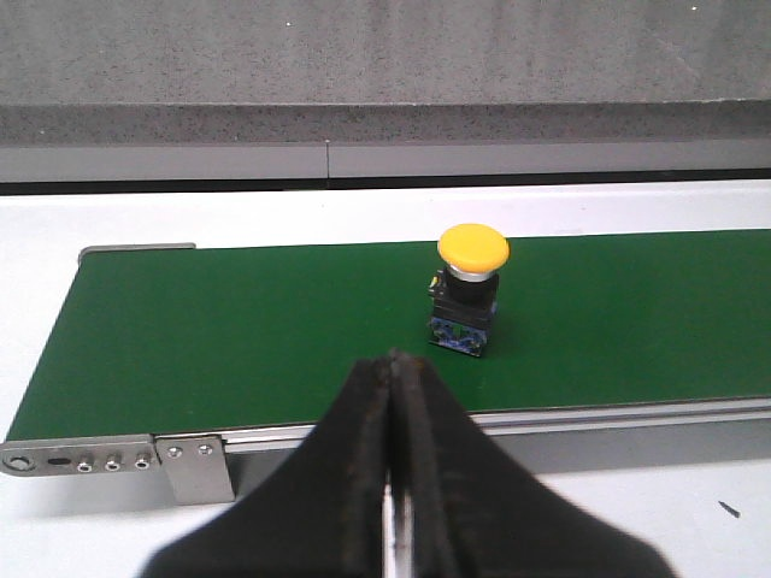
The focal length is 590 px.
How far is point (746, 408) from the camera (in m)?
0.34
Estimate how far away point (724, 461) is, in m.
0.39
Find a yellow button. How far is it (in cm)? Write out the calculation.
Pixel: (472, 247)
Edges: (439, 248), (508, 248)
Size in pixels = 508 - 439 = 69 px
Physical size ≈ 3.8 cm
Depth = focal length × physical size / size in pixels = 590 × 3.8 / 69 = 32.5 cm
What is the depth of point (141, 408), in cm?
32.2
